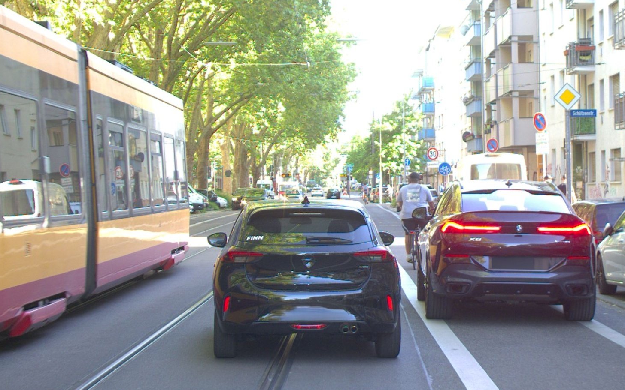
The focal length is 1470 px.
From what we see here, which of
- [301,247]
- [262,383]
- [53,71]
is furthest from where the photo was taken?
[53,71]

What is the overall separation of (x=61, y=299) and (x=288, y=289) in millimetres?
3682

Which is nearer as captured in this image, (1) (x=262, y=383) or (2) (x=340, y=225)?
(1) (x=262, y=383)

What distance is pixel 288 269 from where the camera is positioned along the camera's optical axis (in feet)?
41.5

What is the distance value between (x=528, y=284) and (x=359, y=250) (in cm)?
433

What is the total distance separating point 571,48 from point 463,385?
56854 millimetres

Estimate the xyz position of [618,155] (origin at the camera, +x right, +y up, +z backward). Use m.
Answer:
(11.99, 1.55, -57.34)

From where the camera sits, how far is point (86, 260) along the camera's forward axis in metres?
16.6

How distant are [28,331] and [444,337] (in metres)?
4.31

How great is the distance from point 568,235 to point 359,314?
467 cm

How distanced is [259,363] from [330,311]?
0.91 metres

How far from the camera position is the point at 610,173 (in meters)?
58.3

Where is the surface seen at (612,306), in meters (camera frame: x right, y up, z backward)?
(4.16, -1.54, -20.33)

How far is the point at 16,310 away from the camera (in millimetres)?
13188

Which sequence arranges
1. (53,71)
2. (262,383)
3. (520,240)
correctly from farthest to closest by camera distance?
(520,240), (53,71), (262,383)

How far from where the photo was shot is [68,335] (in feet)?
51.8

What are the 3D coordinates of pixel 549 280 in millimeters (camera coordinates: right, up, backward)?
(2679, -956, -16572)

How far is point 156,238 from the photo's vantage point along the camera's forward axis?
71.7 ft

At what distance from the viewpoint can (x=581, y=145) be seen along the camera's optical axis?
6457cm

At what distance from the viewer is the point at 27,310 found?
44.9ft

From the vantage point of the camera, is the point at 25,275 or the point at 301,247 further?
the point at 25,275

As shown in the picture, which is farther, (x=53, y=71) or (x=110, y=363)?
(x=53, y=71)

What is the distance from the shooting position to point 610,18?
57.8 meters
